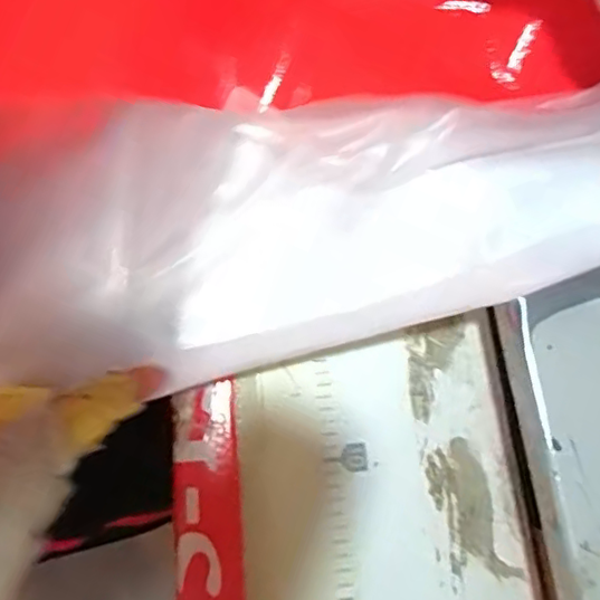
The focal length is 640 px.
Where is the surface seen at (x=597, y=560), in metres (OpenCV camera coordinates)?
(0.100, 0.083, 0.243)

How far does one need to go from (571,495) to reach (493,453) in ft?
0.173

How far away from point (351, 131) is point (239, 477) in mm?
153

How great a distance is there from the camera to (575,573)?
243mm

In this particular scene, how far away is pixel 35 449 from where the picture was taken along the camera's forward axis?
227mm

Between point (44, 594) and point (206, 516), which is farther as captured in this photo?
point (44, 594)

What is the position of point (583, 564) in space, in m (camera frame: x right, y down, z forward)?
(0.095, 0.084, 0.243)

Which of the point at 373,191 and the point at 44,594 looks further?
the point at 44,594

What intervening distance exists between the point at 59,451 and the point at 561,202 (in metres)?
0.212

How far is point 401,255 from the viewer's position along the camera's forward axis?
269mm

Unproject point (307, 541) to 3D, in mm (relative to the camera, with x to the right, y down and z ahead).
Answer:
(2, 92, 286)

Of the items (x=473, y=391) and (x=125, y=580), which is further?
(x=125, y=580)

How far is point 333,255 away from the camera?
275mm

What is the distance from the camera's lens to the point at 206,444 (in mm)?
286

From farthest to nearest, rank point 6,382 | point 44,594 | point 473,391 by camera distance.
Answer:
point 44,594 > point 473,391 > point 6,382

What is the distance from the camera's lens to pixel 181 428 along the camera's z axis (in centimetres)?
28.7

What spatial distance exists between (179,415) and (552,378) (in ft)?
0.496

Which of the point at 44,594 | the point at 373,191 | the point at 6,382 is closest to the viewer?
the point at 6,382

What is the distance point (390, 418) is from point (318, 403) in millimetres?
32

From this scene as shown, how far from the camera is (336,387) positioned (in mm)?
297

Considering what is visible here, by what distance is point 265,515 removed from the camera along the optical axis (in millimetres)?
286

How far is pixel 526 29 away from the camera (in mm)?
277

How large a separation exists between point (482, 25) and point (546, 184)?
3.31 inches
